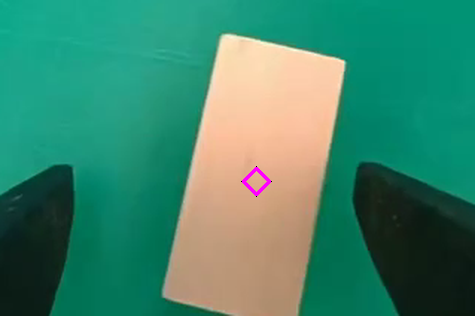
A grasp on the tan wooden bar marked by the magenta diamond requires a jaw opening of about 2.8 centimeters.
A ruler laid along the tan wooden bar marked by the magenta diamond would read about 5.8 centimeters.
